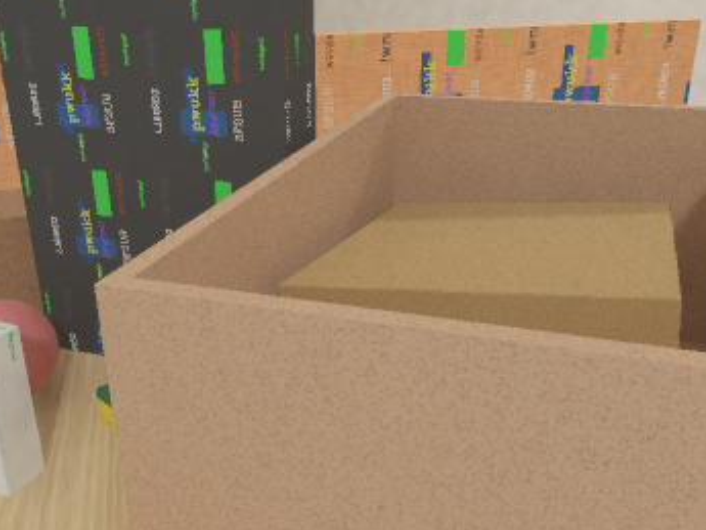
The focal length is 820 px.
1. distance from camera to pixel [3, 170]? [centimeters]
101.2
2. Find the depth of pixel [179, 471]. [centimeters]
30.0
3. Estimate the distance between the camera and pixel [475, 33]. [centimeters]
108.7
4. Which object lies further away from the lens, pixel [614, 528] or pixel [238, 70]?
pixel [238, 70]
5. Measure the straight-line distance from pixel [179, 471] to pixel [3, 170]. [centimeters]
82.6
